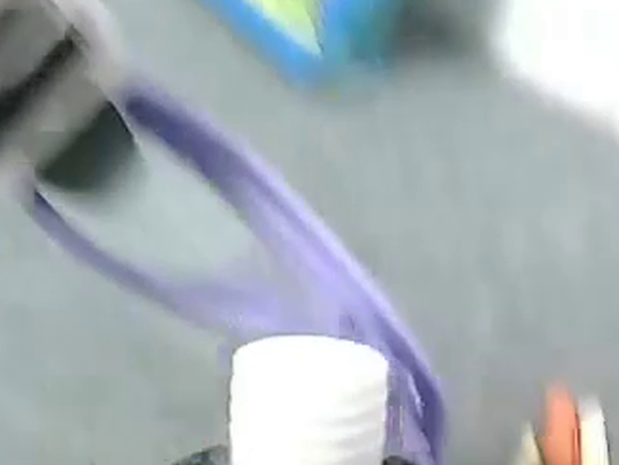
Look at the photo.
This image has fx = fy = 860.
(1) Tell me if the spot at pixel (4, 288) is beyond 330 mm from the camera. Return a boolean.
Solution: True
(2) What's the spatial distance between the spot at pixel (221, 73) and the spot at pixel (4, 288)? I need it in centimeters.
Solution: 22.9
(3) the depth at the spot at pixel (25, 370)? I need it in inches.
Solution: 15.8
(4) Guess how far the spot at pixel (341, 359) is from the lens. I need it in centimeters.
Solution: 11.4
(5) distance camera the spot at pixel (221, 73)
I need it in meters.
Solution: 0.599
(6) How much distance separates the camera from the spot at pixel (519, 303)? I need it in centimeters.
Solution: 44.7
